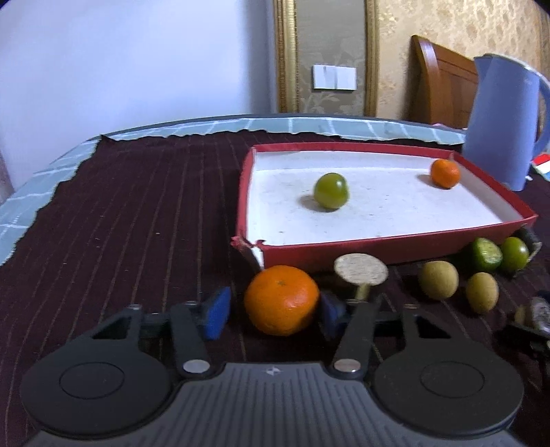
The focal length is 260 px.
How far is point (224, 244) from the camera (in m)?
0.214
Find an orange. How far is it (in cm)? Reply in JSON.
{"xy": [281, 297], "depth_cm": 12.1}
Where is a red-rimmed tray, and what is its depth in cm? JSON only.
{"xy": [396, 218], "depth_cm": 23.3}
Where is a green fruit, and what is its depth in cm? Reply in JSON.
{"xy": [331, 193], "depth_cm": 23.3}
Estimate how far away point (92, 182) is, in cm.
34.1
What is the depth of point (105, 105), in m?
0.735
